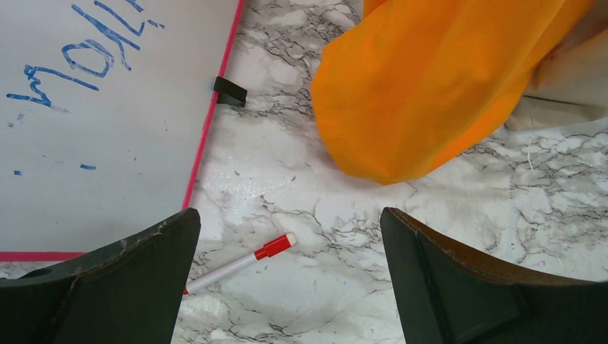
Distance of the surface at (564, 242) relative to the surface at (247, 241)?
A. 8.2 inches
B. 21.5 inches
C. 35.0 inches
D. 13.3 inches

D. 13.3 inches

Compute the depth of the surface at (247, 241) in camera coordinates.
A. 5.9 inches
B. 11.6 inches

B. 11.6 inches

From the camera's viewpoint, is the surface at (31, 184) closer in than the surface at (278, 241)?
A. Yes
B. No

A. Yes

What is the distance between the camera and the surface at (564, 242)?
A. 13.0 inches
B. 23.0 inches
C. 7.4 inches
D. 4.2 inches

A. 13.0 inches

